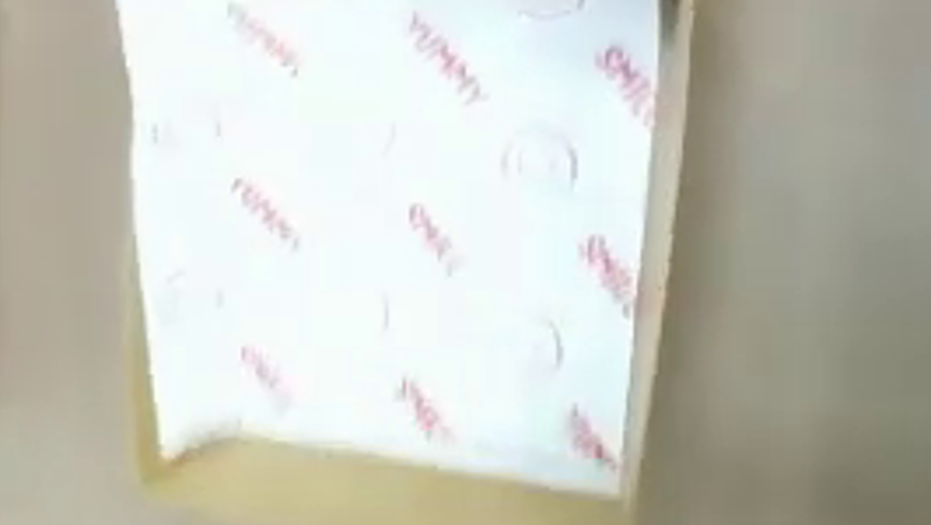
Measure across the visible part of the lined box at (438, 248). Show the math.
Real size ~ 12.7 cm
Edges: (134, 218), (667, 271)
Size in the image = sqrt((667 - 134)**2 + (271 - 218)**2) = 536 px
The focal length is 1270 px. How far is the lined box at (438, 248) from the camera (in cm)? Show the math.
Depth = focal length * real size / size in the image = 1270 * 12.7 / 536 = 30.1 cm
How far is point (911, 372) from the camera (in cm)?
27.6
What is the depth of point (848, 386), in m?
0.28
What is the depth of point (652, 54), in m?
0.27
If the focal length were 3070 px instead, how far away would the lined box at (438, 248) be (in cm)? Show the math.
Depth = focal length * real size / size in the image = 3070 * 12.7 / 536 = 72.7 cm
